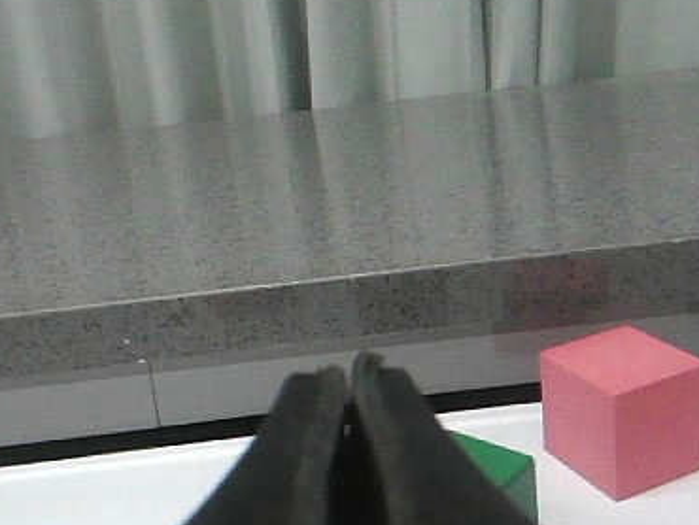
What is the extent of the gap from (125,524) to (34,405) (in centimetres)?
11.1

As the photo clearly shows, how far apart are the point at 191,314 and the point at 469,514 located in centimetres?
47.7

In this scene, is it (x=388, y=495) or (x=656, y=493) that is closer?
(x=388, y=495)

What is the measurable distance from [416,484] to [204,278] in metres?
0.49

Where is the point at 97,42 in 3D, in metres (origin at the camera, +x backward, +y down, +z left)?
(-1.177, -0.282, 0.323)

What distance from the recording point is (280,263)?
0.58m

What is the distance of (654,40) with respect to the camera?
1.16 m

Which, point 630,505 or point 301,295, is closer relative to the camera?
point 630,505

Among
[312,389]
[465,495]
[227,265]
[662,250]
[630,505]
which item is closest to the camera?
[465,495]

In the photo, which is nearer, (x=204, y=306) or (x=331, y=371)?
(x=331, y=371)

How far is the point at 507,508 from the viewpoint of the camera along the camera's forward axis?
0.268ft

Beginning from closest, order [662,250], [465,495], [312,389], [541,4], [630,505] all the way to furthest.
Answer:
[465,495], [312,389], [630,505], [662,250], [541,4]

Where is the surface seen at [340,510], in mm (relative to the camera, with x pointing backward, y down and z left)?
(-99, 26, 1)

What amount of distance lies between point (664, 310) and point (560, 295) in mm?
64

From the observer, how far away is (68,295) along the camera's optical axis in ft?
1.84

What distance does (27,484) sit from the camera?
547 mm

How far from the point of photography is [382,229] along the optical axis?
2.067 ft

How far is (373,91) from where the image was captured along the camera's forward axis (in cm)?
119.4

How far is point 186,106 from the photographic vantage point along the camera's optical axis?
1.17 metres

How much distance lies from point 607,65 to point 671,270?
0.71 m

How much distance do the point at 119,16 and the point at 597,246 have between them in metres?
0.80

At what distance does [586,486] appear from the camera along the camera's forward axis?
486 mm

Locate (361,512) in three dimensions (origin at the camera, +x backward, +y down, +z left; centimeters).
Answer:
(-9.9, 2.6, -0.1)
